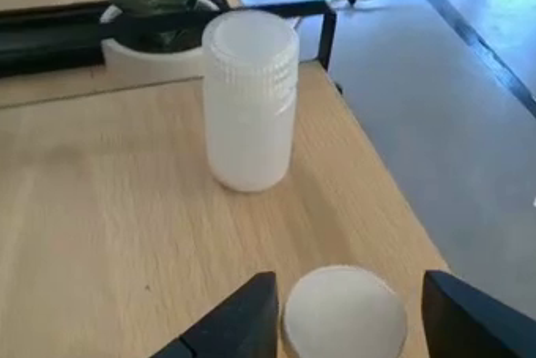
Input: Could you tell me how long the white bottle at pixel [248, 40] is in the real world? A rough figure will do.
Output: 66 millimeters.
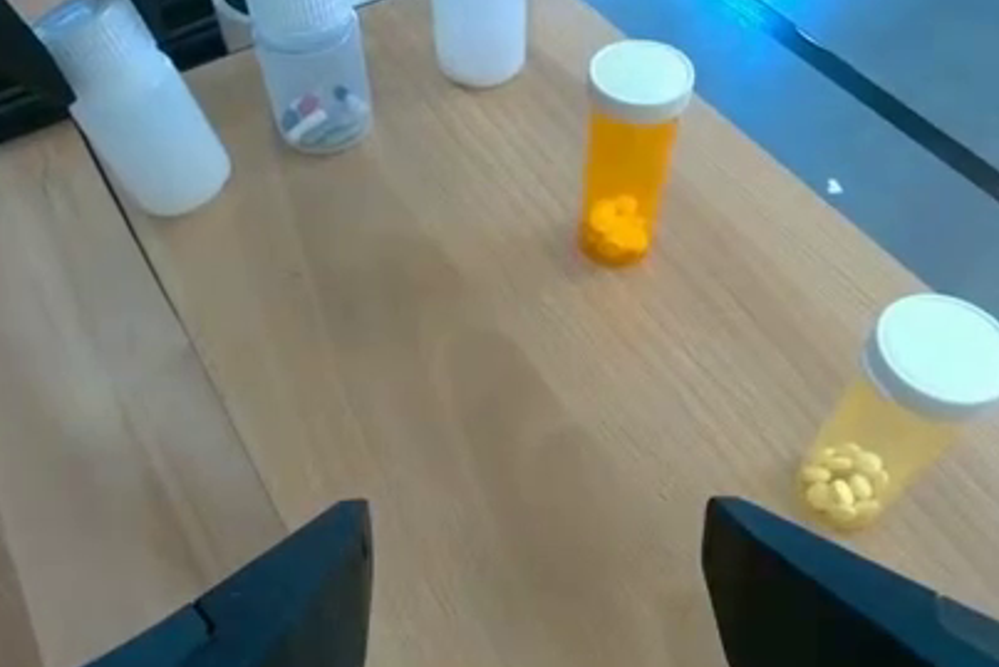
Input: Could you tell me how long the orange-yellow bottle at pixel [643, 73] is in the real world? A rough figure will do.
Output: 63 millimeters.
